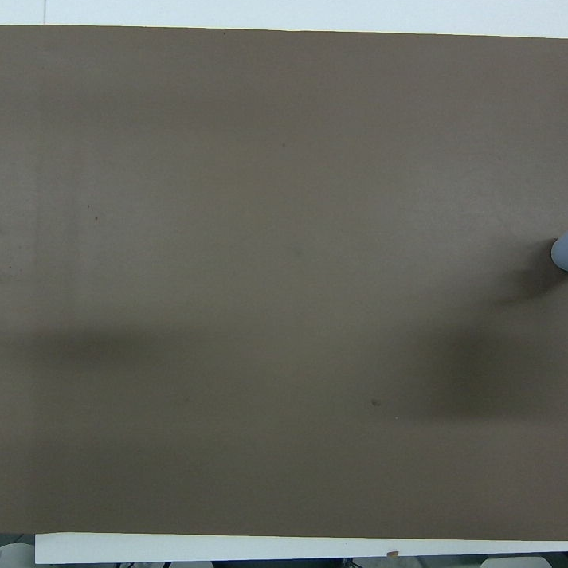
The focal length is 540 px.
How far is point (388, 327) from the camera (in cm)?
84.8
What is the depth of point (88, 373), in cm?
84.2
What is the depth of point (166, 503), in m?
0.820
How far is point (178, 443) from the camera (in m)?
0.832
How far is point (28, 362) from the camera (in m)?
0.836
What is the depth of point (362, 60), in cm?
88.1
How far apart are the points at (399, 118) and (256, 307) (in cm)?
38.4
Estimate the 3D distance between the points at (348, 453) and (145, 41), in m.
0.733
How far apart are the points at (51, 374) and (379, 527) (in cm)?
55.3
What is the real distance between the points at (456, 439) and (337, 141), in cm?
50.4
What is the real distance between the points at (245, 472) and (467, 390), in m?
0.364
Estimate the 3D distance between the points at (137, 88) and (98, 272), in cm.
30.6
